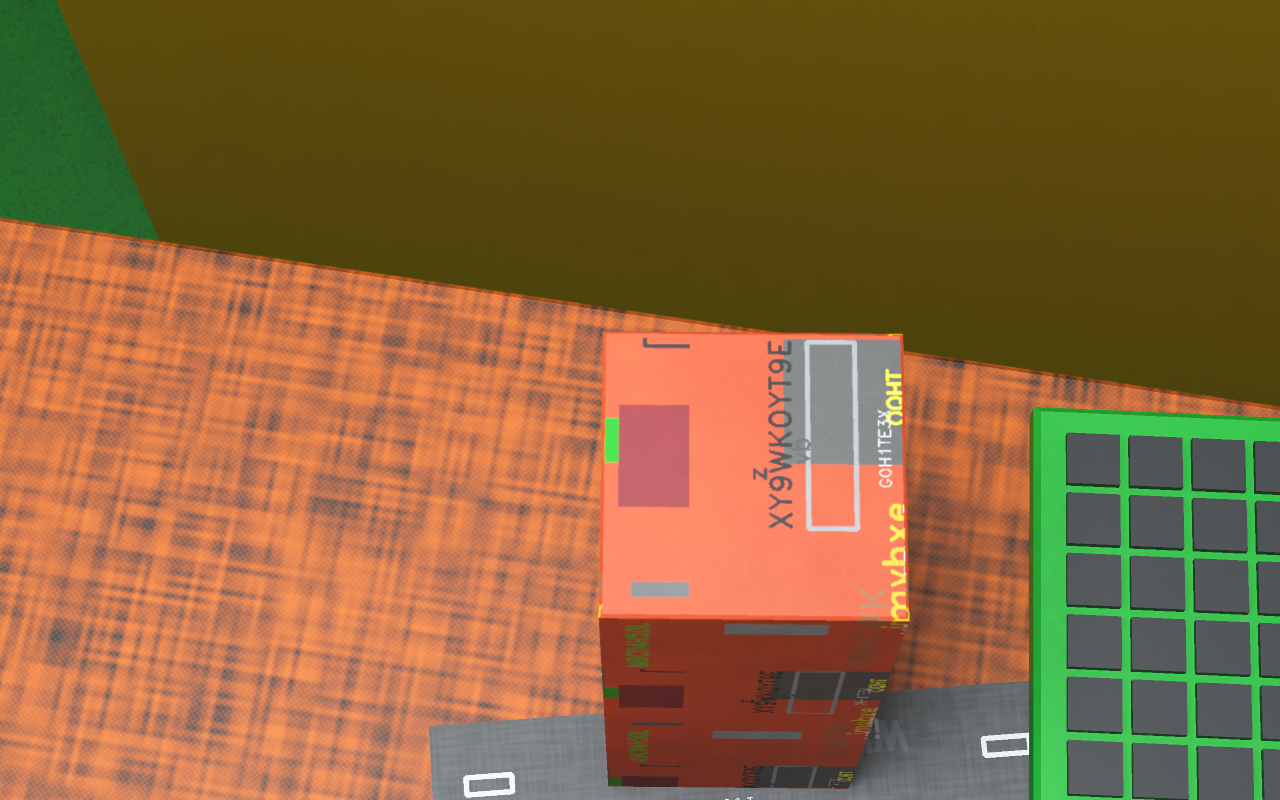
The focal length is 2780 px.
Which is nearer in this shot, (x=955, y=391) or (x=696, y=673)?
(x=696, y=673)

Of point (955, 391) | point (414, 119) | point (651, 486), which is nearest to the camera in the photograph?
point (651, 486)

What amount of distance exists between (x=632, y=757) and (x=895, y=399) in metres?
0.177

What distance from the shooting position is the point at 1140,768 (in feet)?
2.665

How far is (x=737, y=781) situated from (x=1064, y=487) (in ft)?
0.440

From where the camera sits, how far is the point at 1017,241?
1.286 meters

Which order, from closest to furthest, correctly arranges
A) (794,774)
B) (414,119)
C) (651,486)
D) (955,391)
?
1. (651,486)
2. (794,774)
3. (955,391)
4. (414,119)

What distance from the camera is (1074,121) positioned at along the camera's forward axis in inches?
45.63

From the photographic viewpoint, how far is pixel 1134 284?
1.312m

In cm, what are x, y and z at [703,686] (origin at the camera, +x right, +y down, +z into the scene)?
(1.6, 7.2, 70.3)

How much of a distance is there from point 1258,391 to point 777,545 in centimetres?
82.4

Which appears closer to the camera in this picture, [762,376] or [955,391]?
[762,376]

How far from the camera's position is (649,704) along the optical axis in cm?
72.3

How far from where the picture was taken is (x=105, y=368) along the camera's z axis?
87.2cm

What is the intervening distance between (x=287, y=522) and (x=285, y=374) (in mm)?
48

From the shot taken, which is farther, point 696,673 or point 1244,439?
point 1244,439

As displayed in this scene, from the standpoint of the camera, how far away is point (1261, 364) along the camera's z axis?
4.533 ft

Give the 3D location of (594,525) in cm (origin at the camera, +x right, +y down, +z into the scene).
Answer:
(-1.4, 3.9, 85.5)

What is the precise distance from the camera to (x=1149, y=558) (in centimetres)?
83.3

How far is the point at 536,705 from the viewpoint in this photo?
83.7 cm

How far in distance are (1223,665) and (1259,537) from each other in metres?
0.042

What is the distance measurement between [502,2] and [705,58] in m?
0.088

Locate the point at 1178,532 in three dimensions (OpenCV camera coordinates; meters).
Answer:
(0.162, 0.040, 0.836)
